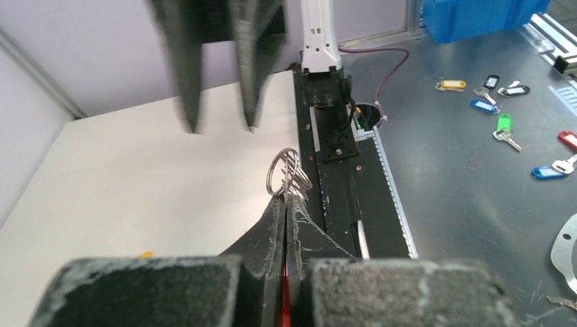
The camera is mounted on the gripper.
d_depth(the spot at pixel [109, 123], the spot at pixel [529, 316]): 0.504 meters
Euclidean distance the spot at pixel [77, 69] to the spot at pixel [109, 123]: 0.177 meters
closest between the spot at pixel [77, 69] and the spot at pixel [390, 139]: the spot at pixel [390, 139]
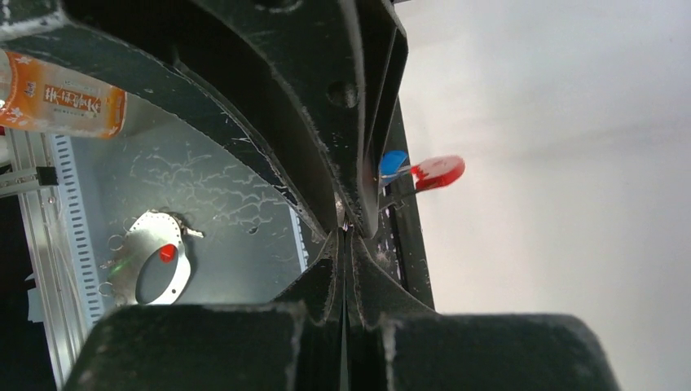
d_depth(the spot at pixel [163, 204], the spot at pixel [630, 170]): 0.119 meters
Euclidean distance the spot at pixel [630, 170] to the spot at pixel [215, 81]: 0.458 meters
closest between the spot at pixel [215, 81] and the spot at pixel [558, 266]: the spot at pixel [215, 81]
